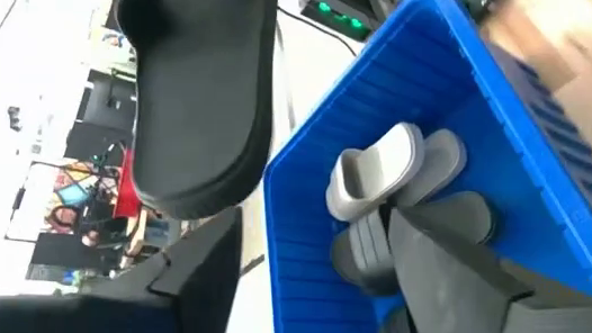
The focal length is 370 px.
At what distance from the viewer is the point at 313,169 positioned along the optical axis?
26.71 inches

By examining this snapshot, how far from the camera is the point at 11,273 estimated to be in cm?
382.7

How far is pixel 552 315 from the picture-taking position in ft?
0.17

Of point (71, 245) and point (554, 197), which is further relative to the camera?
point (71, 245)

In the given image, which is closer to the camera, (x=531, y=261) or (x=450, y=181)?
(x=531, y=261)

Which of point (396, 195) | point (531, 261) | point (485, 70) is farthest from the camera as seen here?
point (396, 195)

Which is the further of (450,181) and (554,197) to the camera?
(450,181)

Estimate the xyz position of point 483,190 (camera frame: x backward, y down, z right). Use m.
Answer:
(-0.513, 0.034, 0.263)

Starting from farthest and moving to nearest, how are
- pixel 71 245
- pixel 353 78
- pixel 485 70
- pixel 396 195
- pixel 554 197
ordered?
pixel 71 245, pixel 396 195, pixel 353 78, pixel 485 70, pixel 554 197

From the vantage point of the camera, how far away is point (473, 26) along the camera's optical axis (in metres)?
0.35

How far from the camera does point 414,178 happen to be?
22.89 inches

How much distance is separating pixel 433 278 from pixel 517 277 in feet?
0.06

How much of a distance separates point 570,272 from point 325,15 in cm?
196.7

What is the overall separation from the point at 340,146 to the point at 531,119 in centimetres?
36.4

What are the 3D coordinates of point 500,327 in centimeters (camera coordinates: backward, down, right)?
(-6.2, 2.7, 3.5)

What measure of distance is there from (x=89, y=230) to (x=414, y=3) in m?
4.08

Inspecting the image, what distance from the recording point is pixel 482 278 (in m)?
0.07

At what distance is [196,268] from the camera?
0.222ft

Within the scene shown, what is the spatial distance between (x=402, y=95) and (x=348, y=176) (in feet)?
0.52

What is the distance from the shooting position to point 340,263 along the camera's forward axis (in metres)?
0.57

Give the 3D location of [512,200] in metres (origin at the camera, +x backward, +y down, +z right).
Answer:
(-0.475, 0.045, 0.282)

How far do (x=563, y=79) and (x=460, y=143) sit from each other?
146 millimetres

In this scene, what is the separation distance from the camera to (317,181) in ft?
2.29
